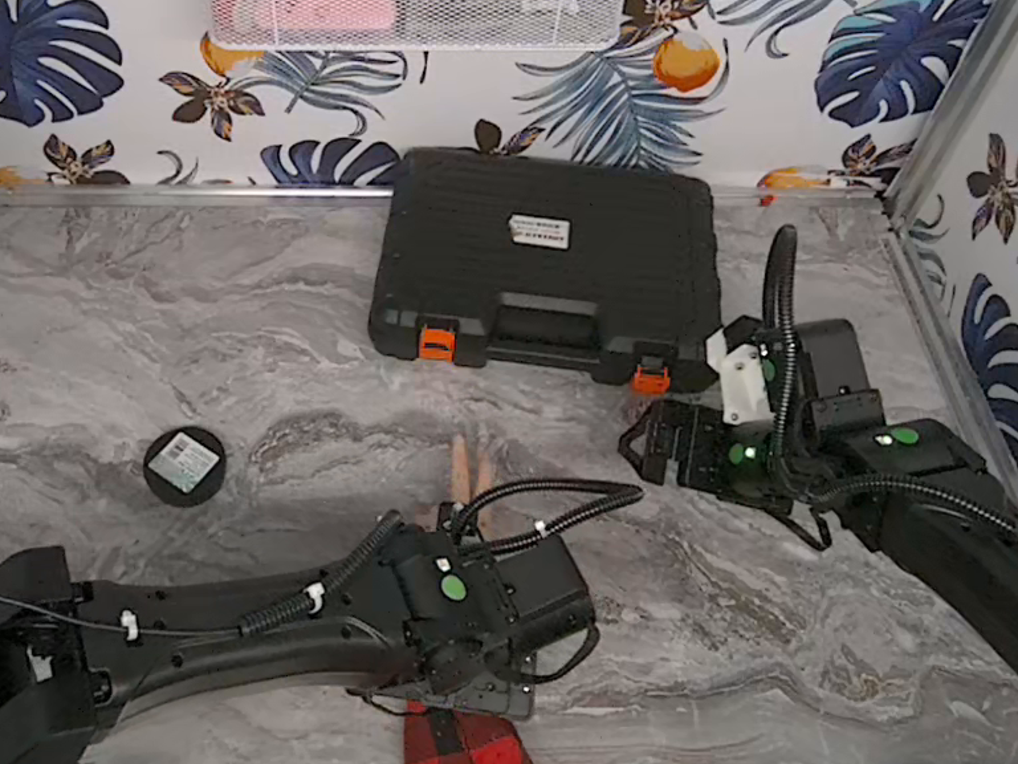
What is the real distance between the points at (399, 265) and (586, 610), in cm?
52.0
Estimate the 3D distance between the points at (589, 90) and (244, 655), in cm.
86.1
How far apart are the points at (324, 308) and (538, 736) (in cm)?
50.6
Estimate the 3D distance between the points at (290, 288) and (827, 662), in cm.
66.3
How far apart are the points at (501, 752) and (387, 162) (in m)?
0.720
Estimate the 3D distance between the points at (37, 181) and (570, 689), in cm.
89.1
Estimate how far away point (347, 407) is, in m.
1.046
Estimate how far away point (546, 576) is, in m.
0.621
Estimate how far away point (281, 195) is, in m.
1.302
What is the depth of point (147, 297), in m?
1.146
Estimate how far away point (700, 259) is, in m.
1.096
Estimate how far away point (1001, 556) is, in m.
0.526
